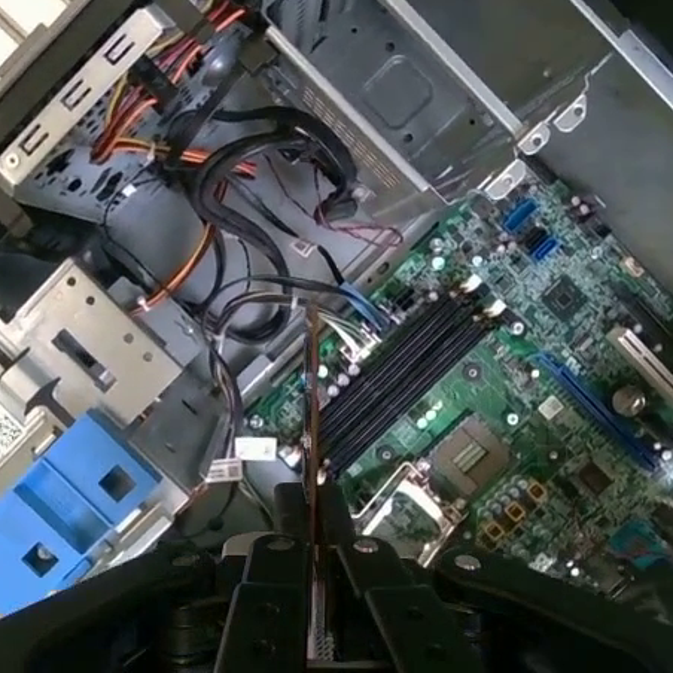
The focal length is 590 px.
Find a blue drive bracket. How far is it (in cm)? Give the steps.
Location: (32, 545)
Edges: (17, 482), (91, 555)
Span in pixels = √((91 - 17)² + (555 - 482)²) = 104 px
Physical span ≈ 4.0 cm
Distance = focal length × physical span / span in pixels = 590 × 4.0 / 104 = 22.7 cm
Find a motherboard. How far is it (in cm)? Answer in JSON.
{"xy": [541, 408], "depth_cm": 36.8}
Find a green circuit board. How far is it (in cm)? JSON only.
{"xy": [571, 486], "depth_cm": 36.8}
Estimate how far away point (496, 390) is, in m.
0.367
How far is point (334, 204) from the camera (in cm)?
31.1
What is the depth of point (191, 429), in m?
0.287
